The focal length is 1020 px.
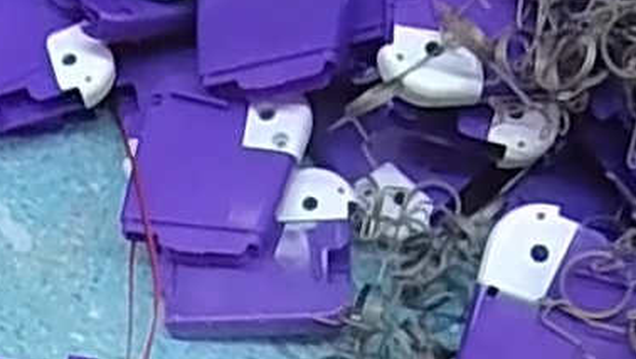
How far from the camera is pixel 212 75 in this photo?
1.045 ft

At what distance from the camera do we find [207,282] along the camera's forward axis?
310mm

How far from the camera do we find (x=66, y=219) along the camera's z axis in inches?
13.05

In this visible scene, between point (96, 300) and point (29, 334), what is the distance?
2.3 cm

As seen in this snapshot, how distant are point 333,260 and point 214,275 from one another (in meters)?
0.037

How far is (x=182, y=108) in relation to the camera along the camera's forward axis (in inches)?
12.84

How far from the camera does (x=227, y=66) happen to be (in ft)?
1.046

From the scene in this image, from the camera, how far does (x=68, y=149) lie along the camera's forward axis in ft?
1.136

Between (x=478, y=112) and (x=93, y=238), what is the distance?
0.421 ft

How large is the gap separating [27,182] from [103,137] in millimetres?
31

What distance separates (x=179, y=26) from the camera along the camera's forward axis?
33.5 cm

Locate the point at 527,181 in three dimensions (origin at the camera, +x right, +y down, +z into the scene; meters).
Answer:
(0.066, 0.001, 0.329)

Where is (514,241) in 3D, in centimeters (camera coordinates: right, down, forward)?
(5.4, 1.8, 29.0)

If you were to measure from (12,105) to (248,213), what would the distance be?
0.287 feet

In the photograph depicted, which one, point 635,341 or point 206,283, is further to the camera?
point 206,283

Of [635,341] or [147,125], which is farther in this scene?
[147,125]

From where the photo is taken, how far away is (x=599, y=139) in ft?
1.039

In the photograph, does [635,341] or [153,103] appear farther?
[153,103]

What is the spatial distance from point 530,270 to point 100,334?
13.0 centimetres

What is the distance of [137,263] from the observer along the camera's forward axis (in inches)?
12.70

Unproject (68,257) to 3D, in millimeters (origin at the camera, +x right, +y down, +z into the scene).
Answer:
(-81, 25, 324)
